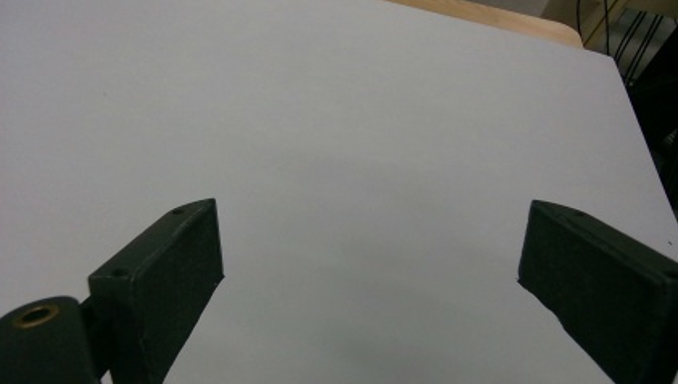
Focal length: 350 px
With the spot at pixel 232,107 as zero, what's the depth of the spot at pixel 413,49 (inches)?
2.5

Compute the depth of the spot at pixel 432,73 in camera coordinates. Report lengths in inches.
10.5

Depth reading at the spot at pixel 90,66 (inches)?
9.2

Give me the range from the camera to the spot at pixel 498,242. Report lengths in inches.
7.0

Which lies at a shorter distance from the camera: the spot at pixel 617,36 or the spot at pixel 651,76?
spot at pixel 651,76

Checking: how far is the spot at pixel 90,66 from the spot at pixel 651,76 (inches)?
46.9

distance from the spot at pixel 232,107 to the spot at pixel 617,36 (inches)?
53.0

